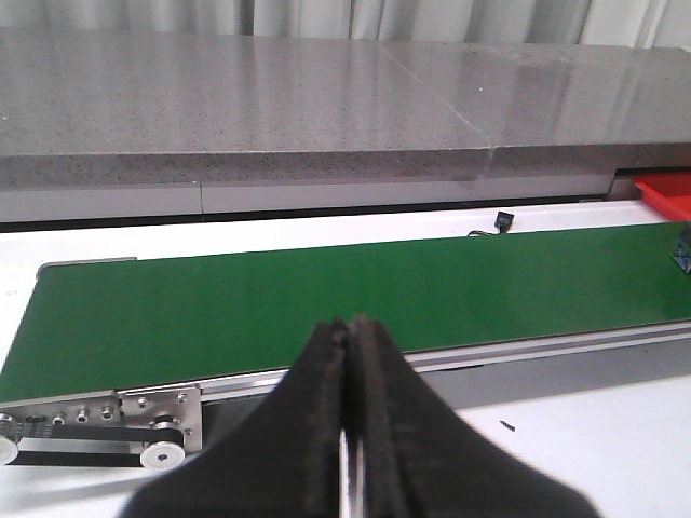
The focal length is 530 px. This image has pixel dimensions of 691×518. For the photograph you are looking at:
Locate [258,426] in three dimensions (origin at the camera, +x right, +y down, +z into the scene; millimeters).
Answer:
(-13, 27, 76)

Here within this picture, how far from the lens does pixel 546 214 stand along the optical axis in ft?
2.46

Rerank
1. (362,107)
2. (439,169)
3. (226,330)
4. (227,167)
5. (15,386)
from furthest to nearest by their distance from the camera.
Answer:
(362,107)
(439,169)
(227,167)
(226,330)
(15,386)

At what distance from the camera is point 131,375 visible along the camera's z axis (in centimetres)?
36.1

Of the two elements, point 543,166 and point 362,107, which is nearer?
point 543,166

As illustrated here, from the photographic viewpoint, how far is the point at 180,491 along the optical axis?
0.06 meters

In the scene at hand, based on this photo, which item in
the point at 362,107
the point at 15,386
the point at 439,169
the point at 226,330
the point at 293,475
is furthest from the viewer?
the point at 362,107

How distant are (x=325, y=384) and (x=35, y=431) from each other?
0.31m

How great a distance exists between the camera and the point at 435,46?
1.19 m

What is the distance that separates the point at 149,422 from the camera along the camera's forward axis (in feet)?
1.19

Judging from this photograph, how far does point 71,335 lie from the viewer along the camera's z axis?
0.39 metres

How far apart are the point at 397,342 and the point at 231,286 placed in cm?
15.0

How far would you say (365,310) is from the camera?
437mm

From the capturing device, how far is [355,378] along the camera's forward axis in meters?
0.10

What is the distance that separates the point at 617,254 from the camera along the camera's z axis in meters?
0.53

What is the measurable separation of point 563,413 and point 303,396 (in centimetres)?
42.7

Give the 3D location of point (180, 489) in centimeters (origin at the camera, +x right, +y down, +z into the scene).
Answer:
(-1.9, 2.9, 6.0)

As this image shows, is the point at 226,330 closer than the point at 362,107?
Yes

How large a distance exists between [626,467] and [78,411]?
1.298ft

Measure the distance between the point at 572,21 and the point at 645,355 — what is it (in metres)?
1.11

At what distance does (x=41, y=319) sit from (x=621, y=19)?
4.811 ft

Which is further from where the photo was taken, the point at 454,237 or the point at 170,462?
the point at 454,237

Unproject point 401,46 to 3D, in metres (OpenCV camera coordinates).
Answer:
(0.120, -0.415, 1.172)
